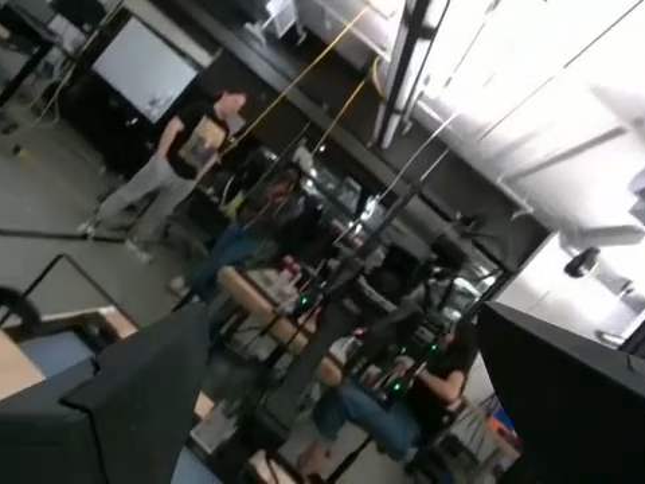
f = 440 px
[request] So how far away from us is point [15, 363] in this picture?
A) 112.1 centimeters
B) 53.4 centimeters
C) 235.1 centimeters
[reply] B
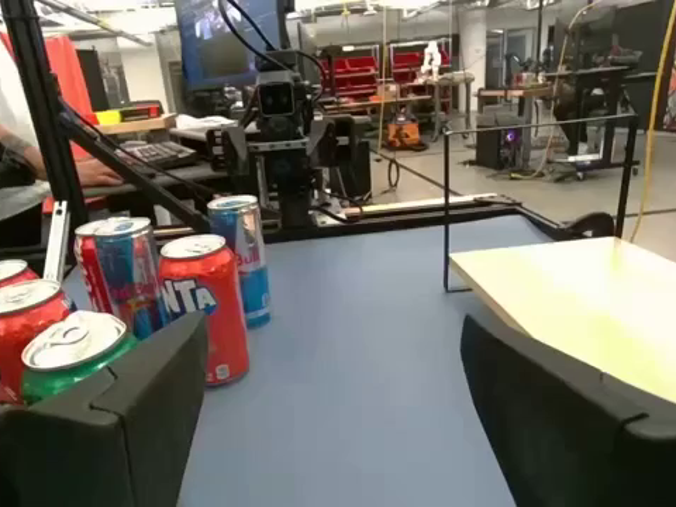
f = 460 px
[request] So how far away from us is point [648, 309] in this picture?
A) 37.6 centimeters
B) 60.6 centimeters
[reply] A
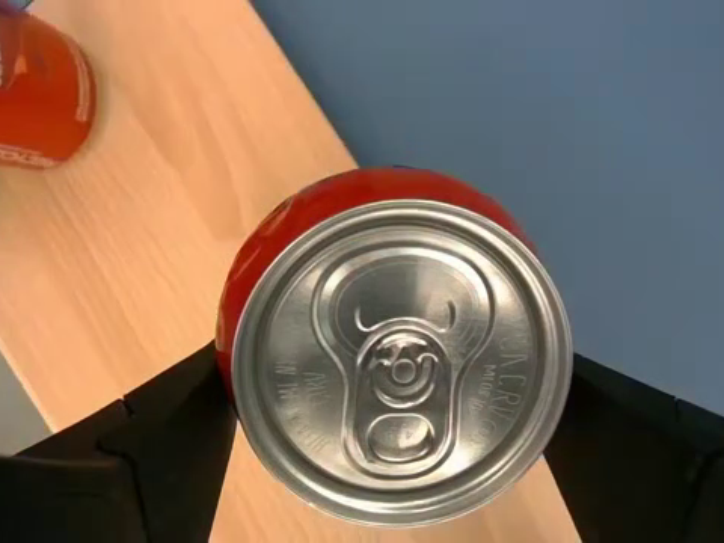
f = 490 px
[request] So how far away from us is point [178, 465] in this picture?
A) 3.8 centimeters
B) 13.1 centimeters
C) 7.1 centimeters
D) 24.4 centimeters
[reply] C
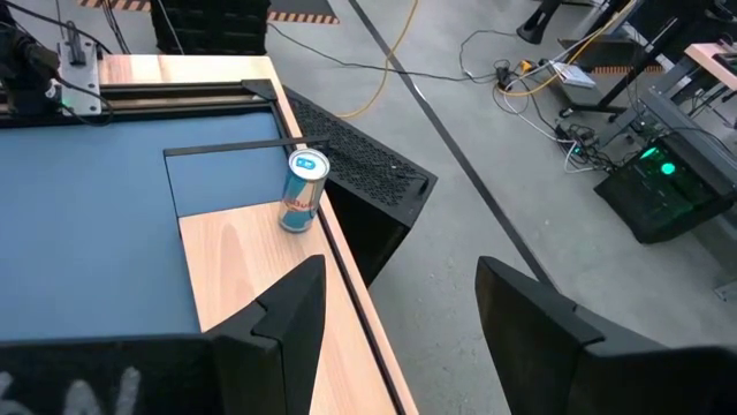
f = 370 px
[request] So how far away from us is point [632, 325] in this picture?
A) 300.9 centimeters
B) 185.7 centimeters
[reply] B
